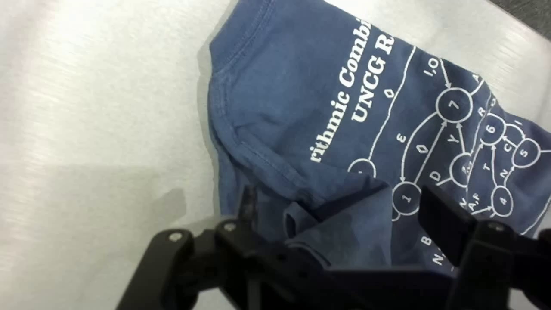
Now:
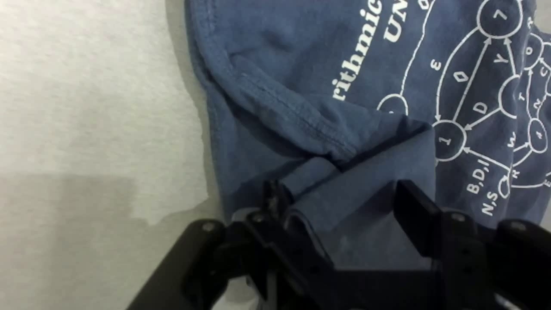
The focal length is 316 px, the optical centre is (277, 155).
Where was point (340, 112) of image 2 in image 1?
[313, 171]
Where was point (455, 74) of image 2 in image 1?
[418, 146]
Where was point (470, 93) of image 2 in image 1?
[428, 163]
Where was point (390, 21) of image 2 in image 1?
[357, 108]
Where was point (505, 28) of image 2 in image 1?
[457, 115]
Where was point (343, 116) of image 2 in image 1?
[315, 173]
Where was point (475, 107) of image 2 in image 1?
[431, 175]
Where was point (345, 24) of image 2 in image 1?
[319, 110]
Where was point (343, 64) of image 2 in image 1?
[317, 137]
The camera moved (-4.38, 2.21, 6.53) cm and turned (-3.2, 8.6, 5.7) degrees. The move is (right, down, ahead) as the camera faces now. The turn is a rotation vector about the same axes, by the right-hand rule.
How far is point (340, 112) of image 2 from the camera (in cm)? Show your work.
Same point in image 1: (313, 171)
Lens distortion: small
With the camera's turn undone = (313, 171) rotated by (3.2, -8.6, -5.7) degrees = (266, 152)
Shift in x = 266 - 340 = -74 px
Pixels from centre = 266 - 277 = -11 px
Depth = (focal length * move right - pixels from centre * move ahead) / shift = (316 * (-4.38) - (-11) * 6.53) / (-74) = (-1384.08 - (-71.83)) / (-74) = -1312.25 / (-74) = 17.7 cm
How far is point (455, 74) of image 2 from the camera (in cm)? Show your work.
Same point in image 1: (418, 146)
Lens distortion: small
With the camera's turn undone = (418, 146) rotated by (3.2, -8.6, -5.7) degrees = (363, 118)
Shift in x = 363 - 455 = -92 px
Pixels from centre = 363 - 277 = 86 px
Depth = (focal length * move right - pixels from centre * move ahead) / shift = (316 * (-4.38) - 86 * 6.53) / (-92) = (-1384.08 - 561.58) / (-92) = -1945.66 / (-92) = 21.1 cm
